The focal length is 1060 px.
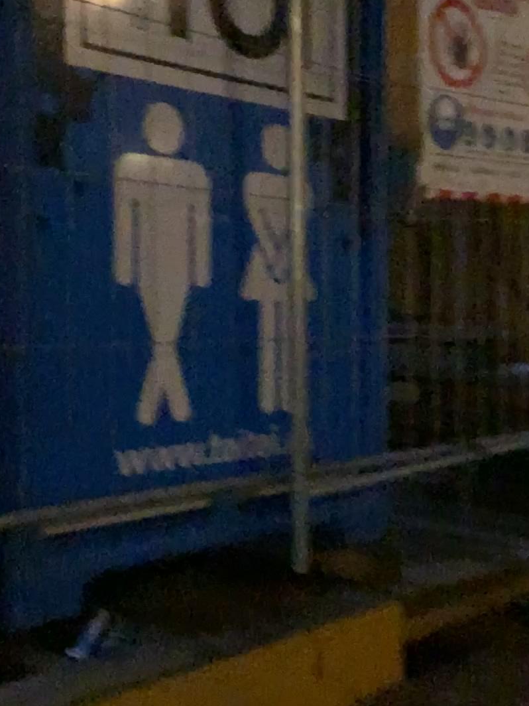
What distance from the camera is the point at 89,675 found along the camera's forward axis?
1868 mm

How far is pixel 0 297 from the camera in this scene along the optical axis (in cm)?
187

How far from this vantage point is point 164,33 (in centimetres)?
210

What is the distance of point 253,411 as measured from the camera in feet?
7.61

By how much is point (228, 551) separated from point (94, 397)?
80 cm

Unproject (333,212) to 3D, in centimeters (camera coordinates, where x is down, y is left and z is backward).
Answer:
(-32, -16, -242)

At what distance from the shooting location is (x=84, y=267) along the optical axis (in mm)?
1986

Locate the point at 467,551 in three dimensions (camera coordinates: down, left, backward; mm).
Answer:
(545, -557, -2899)

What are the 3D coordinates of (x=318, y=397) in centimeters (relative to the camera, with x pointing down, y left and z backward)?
(10, -12, -245)

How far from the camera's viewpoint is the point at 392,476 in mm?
2529

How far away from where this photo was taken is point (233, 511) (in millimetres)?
2336

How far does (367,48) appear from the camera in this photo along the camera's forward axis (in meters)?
2.48

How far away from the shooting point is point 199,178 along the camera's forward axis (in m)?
2.17

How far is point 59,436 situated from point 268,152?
79 cm
